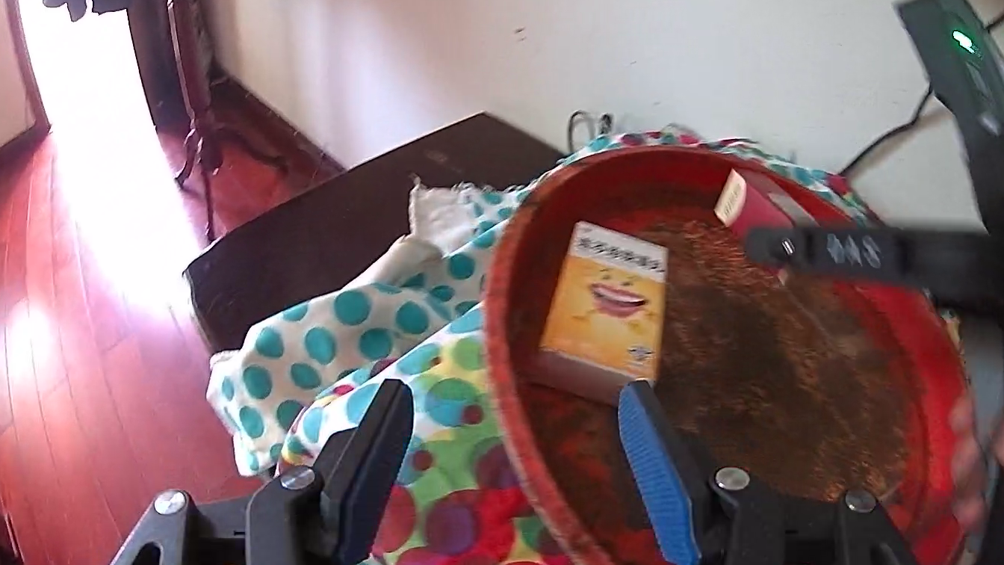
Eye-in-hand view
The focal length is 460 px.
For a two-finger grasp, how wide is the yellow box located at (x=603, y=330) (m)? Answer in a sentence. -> Measured across, the yellow box located at (x=603, y=330) comes to 0.052 m.
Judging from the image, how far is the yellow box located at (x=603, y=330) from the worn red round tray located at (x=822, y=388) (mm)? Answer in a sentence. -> A straight line from the yellow box located at (x=603, y=330) to the worn red round tray located at (x=822, y=388) would be 155 mm long.
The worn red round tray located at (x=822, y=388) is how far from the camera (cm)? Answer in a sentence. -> In camera coordinates, the worn red round tray located at (x=822, y=388) has a depth of 22.1 cm.
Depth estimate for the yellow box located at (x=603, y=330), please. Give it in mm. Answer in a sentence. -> The yellow box located at (x=603, y=330) has a depth from the camera of 193 mm.
